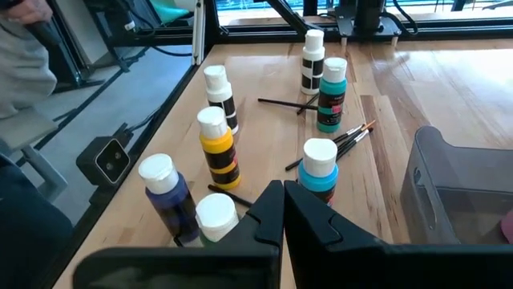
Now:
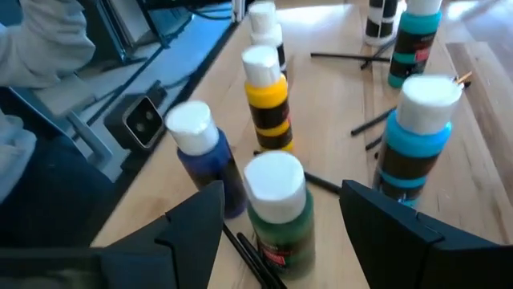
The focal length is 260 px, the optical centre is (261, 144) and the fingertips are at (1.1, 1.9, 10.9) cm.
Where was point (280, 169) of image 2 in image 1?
[219, 207]
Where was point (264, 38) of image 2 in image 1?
[217, 94]
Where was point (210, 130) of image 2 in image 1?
[172, 175]
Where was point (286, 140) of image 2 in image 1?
[234, 176]
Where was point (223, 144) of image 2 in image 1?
[182, 183]
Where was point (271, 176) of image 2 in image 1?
[213, 212]
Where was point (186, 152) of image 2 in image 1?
[153, 191]
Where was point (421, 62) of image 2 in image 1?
[337, 113]
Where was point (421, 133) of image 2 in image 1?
[317, 176]
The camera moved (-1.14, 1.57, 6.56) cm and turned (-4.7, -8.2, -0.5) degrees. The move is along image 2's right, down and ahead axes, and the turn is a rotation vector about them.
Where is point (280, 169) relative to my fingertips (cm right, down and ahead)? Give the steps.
Same point in image 1: (219, 207)
Lens distortion: small
With the camera's turn undone = (219, 207) rotated by (4.7, 8.2, 0.5) degrees = (257, 184)
Shift in x = 257 - 280 = -23 px
Pixels from centre = 257 - 261 = -4 px
Depth = (focal length * move right - pixels from centre * move ahead) / shift = (260 * (-1.14) - (-4) * 6.56) / (-23) = (-296.4 - (-26.24)) / (-23) = -270.16 / (-23) = 11.7 cm
Right of the camera = (x - centre x) * depth / focal length = (280 - 261) * 11.7 / 260 = 0.9 cm
Down from the camera = (y - centre y) * depth / focal length = (169 - 144) * 11.7 / 260 = 1.1 cm
Offset = (right, down, depth) - fingertips = (0.9, 1.1, 11.7) - (1.1, 1.9, 10.9) = (-0.2, -0.8, 0.8) cm
Between the fingers? maybe
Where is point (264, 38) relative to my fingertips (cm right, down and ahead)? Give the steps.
Same point in image 1: (217, 94)
Lens distortion: small
With the camera's turn undone = (217, 94) rotated by (4.7, 8.2, 0.5) degrees = (255, 72)
Shift in y = 72 - 38 = 34 px
Pixels from centre = 72 - 144 = -72 px
Depth = (focal length * move down - pixels from centre * move ahead) / shift = (260 * 1.57 - (-72) * 6.56) / 34 = (408.2 - (-472.32)) / 34 = 880.52 / 34 = 25.9 cm
Right of the camera = (x - centre x) * depth / focal length = (264 - 261) * 25.9 / 260 = 0.3 cm
Down from the camera = (y - centre y) * depth / focal length = (38 - 144) * 25.9 / 260 = -10.6 cm
Offset = (right, down, depth) - fingertips = (0.3, -10.6, 25.9) - (1.1, 1.9, 10.9) = (-0.8, -12.5, 15.0) cm
Between the fingers? no
